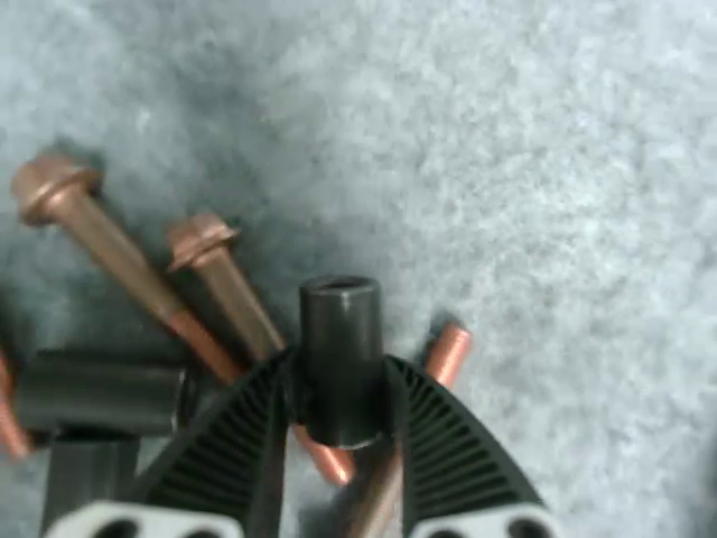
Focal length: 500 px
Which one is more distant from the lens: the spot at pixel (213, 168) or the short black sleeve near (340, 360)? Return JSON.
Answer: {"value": "spot at pixel (213, 168)"}
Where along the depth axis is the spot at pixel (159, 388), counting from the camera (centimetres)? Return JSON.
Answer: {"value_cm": 11.0}
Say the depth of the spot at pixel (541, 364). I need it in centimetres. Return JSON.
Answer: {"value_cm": 13.7}
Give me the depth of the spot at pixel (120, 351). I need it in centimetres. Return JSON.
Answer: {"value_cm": 12.3}
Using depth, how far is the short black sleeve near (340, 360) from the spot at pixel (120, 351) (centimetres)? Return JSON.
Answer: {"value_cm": 5.7}
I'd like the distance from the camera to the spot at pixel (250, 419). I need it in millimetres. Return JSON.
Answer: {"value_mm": 97}
